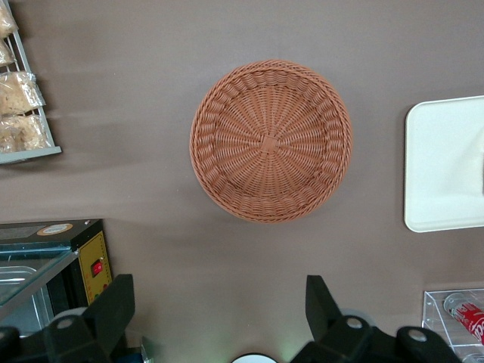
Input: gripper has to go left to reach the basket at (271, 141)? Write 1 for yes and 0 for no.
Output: 0
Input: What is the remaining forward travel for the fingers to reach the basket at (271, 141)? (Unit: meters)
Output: 0.424
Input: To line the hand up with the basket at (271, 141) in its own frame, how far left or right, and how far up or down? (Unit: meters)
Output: right 0.069, up 0.069
